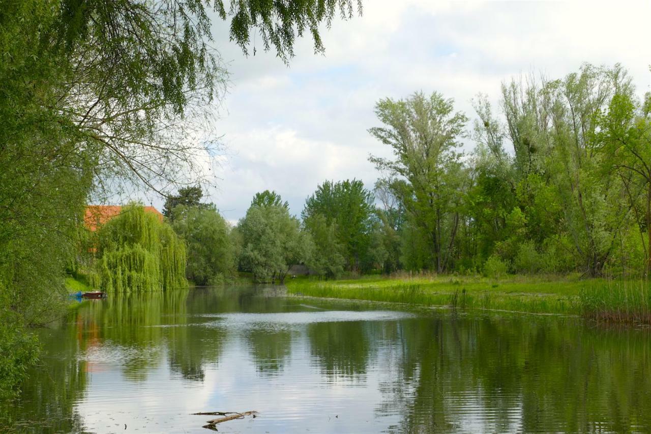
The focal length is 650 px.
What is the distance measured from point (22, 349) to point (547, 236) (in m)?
32.2

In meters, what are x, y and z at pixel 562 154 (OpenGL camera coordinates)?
(10.51, 2.75, -28.94)

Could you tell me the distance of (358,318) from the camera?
70.1 ft

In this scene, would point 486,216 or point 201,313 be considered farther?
point 486,216

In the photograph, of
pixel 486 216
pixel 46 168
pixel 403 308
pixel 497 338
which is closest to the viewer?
pixel 46 168

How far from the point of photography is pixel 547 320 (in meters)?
18.6

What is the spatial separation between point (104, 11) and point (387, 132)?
3507cm

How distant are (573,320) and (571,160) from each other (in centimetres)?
1263

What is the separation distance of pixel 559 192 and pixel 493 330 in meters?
14.6

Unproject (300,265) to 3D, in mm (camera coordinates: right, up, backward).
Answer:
(-2832, -5434, -73438)

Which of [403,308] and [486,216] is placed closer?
[403,308]

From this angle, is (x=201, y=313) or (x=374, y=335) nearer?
(x=374, y=335)

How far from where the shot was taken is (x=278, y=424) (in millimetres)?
7848

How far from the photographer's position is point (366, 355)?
1345cm

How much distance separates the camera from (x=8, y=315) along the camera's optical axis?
888cm

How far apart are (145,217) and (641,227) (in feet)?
94.8

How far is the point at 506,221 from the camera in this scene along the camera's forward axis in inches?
1519

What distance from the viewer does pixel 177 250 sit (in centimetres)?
4559

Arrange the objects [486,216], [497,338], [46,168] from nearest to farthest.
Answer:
[46,168]
[497,338]
[486,216]

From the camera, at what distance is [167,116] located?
8.70 m

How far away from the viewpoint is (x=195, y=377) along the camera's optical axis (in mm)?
11172

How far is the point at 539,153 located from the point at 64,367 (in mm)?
30427

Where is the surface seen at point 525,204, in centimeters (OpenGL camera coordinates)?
(1144, 70, -3741)
